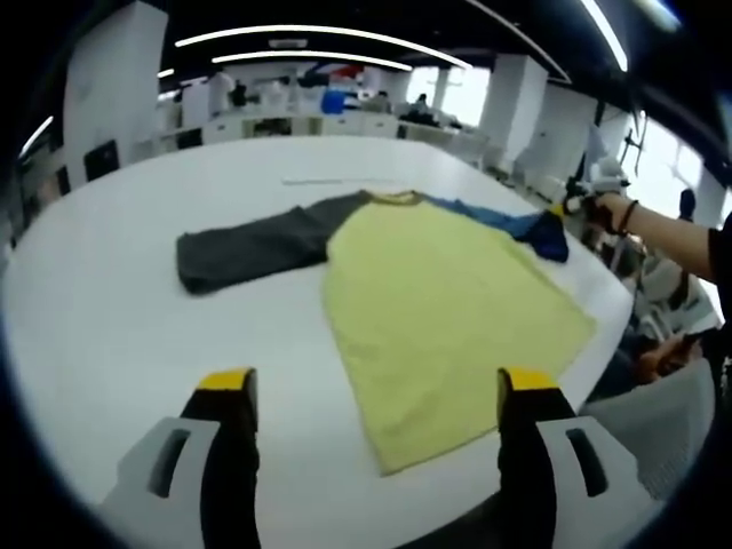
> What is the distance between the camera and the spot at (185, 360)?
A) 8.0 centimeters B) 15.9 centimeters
B
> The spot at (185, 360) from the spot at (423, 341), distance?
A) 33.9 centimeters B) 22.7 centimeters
B
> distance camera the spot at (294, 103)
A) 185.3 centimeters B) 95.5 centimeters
A
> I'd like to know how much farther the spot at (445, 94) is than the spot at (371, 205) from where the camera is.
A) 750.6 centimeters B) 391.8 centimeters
B
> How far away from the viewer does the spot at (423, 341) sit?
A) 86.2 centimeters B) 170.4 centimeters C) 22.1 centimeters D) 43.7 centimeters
C
